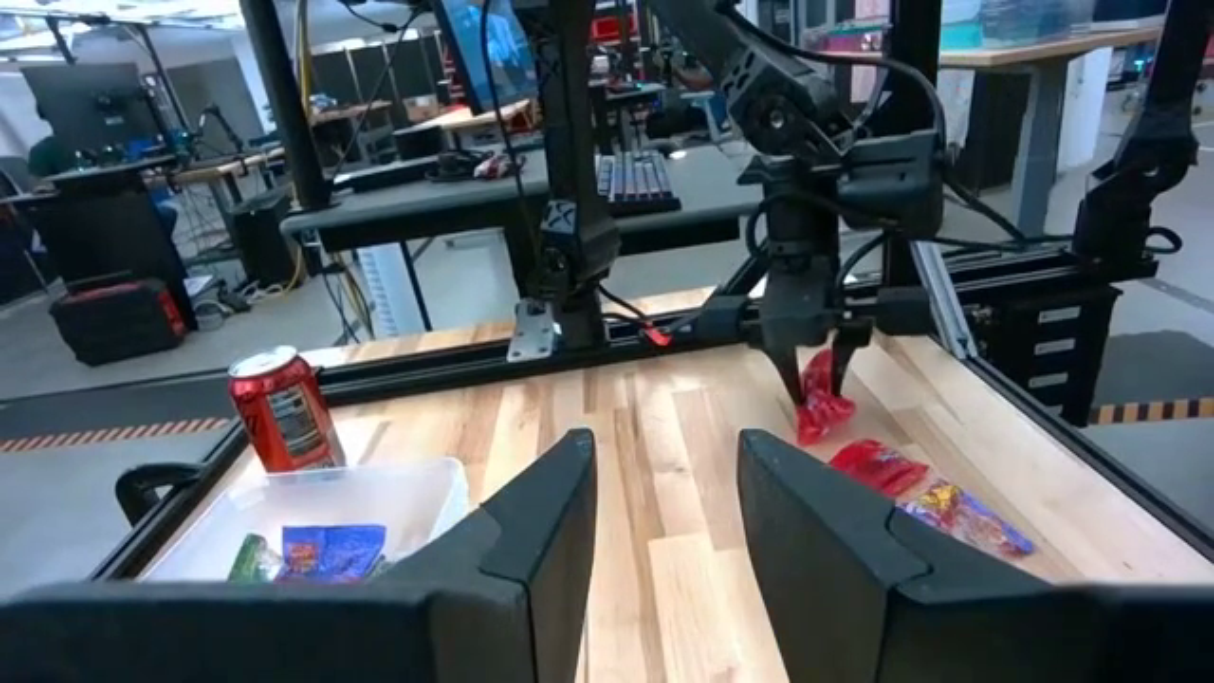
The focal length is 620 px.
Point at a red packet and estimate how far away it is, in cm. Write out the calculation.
Pixel: (865, 458)
Opposite edges: (843, 448), (914, 484)
Size in the image = √((914 − 843)² + (484 − 448)²) = 80 px
True size ≈ 5.6 cm
Depth = focal length × true size / size in the image = 620 × 5.6 / 80 = 43.4 cm
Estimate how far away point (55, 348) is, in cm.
383.4
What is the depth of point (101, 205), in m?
3.52
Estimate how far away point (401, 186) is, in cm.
110.5
